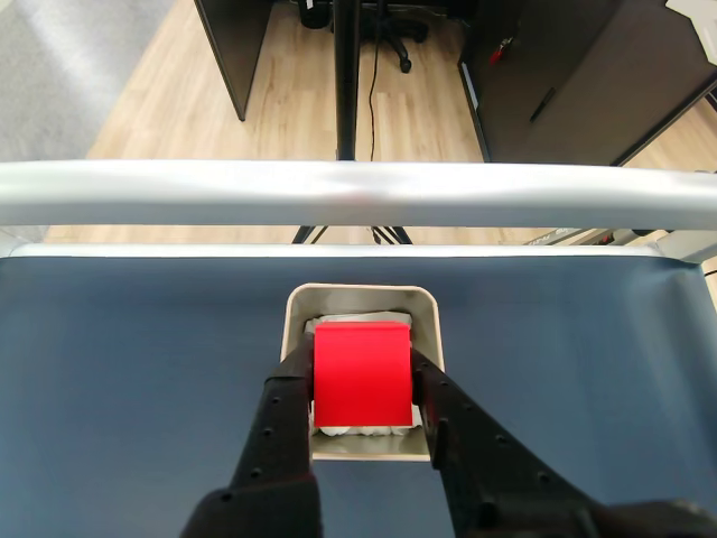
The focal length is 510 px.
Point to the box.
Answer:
(427, 307)

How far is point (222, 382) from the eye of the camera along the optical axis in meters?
0.250
